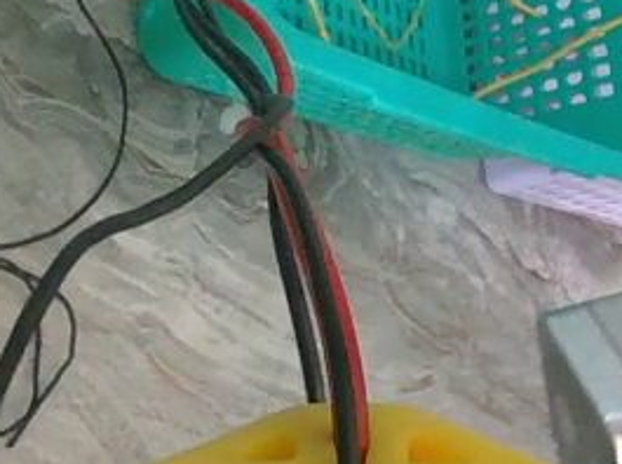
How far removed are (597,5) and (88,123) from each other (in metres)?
0.261

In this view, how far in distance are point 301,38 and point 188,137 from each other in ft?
0.364

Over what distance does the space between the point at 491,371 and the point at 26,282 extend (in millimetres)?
252

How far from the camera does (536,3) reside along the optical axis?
473 millimetres

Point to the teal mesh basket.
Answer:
(465, 101)

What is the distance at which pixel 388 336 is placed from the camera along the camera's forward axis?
43.2cm

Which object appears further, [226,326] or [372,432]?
[226,326]

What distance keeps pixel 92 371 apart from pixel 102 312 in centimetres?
2.1

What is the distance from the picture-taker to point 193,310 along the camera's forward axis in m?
0.361

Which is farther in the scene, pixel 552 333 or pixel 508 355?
pixel 508 355

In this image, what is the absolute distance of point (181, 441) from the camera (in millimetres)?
347

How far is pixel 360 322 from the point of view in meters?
0.422

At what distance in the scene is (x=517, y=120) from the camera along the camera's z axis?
0.349 meters

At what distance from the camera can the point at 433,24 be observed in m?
0.495

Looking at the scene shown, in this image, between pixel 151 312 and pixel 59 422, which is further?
pixel 151 312

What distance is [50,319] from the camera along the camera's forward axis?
320 millimetres

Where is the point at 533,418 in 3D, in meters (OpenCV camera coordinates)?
(0.116, 0.096, 0.493)

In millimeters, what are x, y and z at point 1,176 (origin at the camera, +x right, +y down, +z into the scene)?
(-106, -19, 318)
